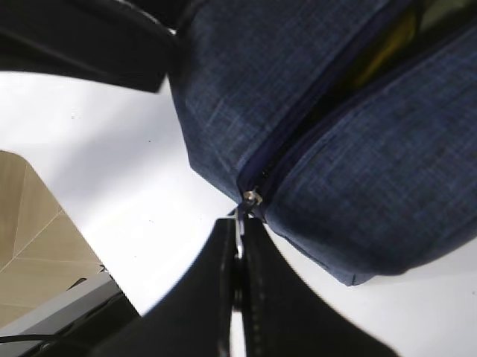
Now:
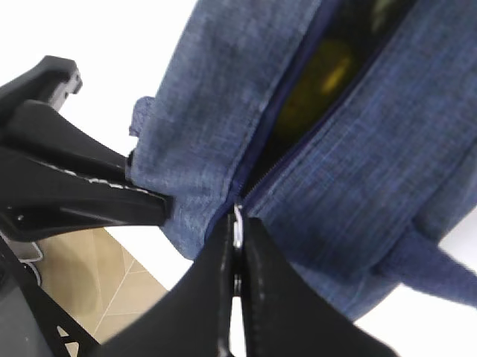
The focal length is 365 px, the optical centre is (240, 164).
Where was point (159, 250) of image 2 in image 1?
[118, 201]
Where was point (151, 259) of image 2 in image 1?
[105, 210]
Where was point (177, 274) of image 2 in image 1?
[132, 234]
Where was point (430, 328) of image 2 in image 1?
[403, 346]
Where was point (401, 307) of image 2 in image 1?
[377, 318]
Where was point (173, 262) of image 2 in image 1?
[132, 218]
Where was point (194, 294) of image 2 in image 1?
on the gripper
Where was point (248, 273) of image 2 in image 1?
on the gripper
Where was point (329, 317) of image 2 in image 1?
on the gripper
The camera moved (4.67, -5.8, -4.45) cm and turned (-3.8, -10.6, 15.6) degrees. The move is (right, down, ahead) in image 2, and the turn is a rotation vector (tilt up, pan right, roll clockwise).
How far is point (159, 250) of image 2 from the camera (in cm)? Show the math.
Match in image 1: (118, 201)
Lens distortion: small
Without the rotation = (118, 201) rotated by (3.8, 10.6, -15.6) degrees = (200, 197)
Shift in y = 197 - 250 = -53 px
Pixels from centre = 197 - 164 = 33 px
Depth = (focal length * move down - pixels from centre * move ahead) / shift = (365 * (-5.8) - 33 * (-4.45)) / (-53) = (-2117 - (-146.85)) / (-53) = -1970.15 / (-53) = 37.2 cm
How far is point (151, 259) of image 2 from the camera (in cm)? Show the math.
Match in image 1: (105, 210)
Lens distortion: small
Without the rotation = (105, 210) rotated by (3.8, 10.6, -15.6) degrees = (191, 208)
Shift in y = 208 - 259 = -51 px
Pixels from centre = 208 - 164 = 44 px
Depth = (focal length * move down - pixels from centre * move ahead) / shift = (365 * (-5.8) - 44 * (-4.45)) / (-51) = (-2117 - (-195.8)) / (-51) = -1921.2 / (-51) = 37.7 cm
